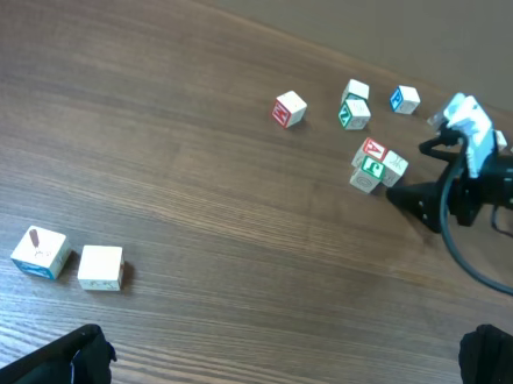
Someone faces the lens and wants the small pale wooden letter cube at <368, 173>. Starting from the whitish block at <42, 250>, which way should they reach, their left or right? left
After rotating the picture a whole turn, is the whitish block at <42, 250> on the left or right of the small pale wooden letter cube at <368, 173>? left
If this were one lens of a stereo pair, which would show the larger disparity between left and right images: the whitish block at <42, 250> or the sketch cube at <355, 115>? the whitish block
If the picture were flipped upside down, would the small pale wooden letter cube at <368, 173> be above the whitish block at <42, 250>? no
